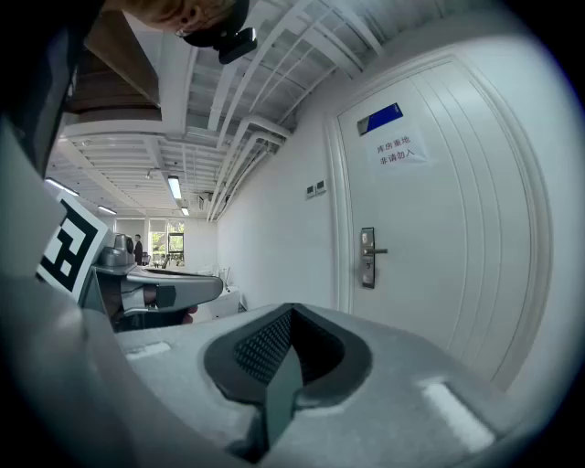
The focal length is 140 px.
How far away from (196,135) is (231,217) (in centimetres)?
220.1

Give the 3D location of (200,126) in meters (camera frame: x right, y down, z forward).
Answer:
(-1.039, -1.198, 1.152)

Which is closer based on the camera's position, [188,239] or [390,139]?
[390,139]

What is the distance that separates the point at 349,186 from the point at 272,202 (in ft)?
3.183

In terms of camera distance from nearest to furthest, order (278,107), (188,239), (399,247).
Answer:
(399,247) → (278,107) → (188,239)

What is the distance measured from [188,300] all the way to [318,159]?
1.131 meters

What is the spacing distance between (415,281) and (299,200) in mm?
987

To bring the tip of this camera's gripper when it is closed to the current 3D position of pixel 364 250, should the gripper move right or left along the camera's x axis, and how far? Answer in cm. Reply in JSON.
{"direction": "right", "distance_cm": 39.3}

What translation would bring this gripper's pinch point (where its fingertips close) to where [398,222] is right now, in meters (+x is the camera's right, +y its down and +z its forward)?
(0.506, -0.104, 0.462)

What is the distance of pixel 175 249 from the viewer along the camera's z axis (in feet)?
14.777

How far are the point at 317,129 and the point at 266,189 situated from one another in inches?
37.96

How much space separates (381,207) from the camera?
635 mm

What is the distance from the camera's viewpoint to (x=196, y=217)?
199.90 inches

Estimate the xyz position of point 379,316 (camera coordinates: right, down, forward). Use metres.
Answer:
(0.459, 0.443, 0.601)

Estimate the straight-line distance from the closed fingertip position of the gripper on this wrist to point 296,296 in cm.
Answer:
117.8

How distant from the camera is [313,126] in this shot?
1.042 m

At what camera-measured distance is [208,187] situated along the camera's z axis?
3070 mm

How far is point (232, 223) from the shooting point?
3.182m

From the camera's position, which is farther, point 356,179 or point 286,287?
point 286,287

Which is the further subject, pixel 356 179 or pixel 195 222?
pixel 195 222

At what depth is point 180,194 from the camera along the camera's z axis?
2.643m

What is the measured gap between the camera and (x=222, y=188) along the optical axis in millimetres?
2659

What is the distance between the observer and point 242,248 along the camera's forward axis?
96.25 inches

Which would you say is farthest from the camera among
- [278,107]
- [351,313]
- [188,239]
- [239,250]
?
[188,239]

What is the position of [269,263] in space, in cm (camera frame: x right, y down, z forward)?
(-28.2, 35.7, 158.9)

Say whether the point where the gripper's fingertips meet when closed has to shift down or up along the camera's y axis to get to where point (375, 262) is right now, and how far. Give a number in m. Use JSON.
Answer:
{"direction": "down", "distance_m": 0.101}

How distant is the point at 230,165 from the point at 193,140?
69.3cm
